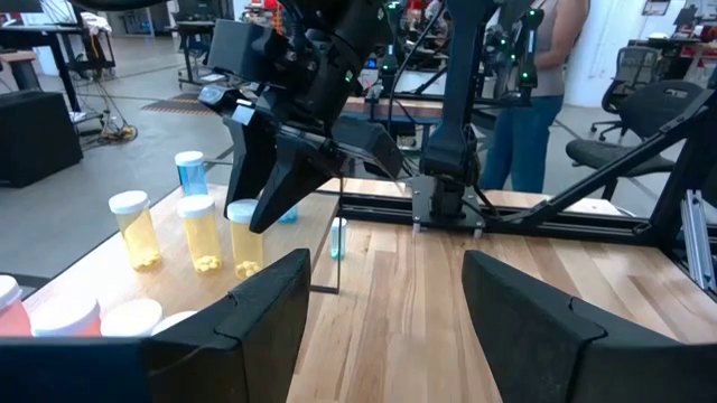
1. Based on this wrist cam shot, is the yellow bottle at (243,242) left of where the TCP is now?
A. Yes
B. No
A
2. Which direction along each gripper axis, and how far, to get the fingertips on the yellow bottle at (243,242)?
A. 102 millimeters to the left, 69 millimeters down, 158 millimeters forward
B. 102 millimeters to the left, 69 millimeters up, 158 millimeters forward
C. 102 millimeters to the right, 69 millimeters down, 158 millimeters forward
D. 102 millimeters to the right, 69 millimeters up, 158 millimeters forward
A
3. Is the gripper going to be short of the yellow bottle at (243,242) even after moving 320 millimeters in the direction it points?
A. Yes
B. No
B
